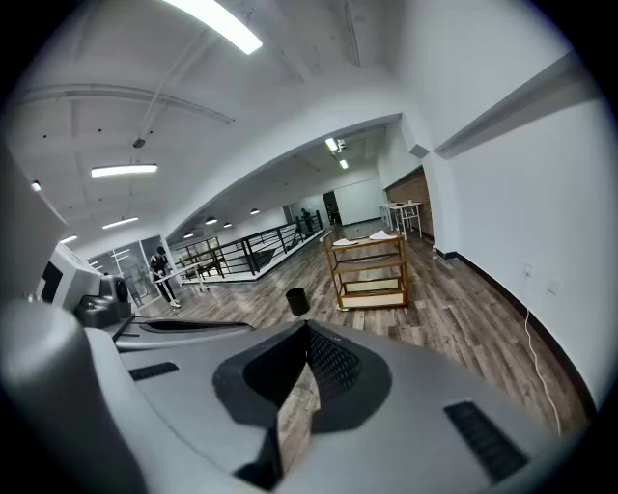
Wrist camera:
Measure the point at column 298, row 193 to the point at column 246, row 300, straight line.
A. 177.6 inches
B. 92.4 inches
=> A
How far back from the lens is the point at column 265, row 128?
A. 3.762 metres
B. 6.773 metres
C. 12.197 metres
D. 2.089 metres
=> D
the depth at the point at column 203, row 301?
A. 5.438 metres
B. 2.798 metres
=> B
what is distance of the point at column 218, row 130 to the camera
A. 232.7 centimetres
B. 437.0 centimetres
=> A
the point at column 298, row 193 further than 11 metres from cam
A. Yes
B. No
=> B
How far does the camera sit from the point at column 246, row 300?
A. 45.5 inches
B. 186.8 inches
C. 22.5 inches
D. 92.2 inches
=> D
